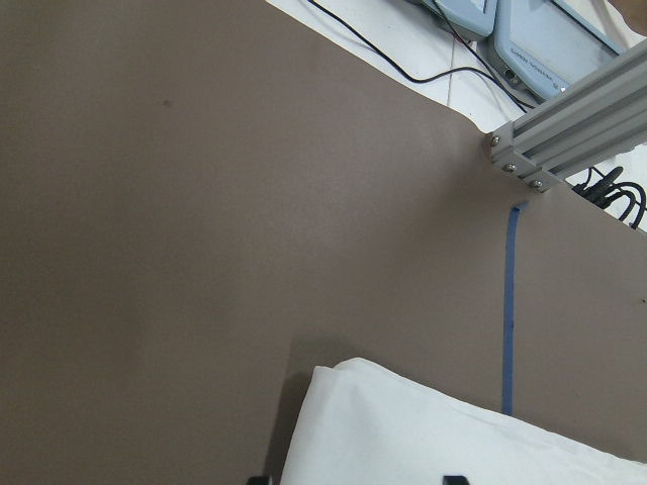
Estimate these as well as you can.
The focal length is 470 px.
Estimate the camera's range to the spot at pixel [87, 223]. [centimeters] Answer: Roughly 22.7 centimeters from the viewpoint.
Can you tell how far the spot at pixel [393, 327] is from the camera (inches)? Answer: The depth is 11.7 inches.
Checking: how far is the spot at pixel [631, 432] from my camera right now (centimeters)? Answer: The camera is 38.3 centimeters from the spot at pixel [631, 432].
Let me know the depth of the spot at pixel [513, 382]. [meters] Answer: It's about 0.335 meters away.
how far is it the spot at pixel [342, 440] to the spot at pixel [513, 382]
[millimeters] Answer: That's roughly 147 millimeters.
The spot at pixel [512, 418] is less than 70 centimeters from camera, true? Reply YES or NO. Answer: YES
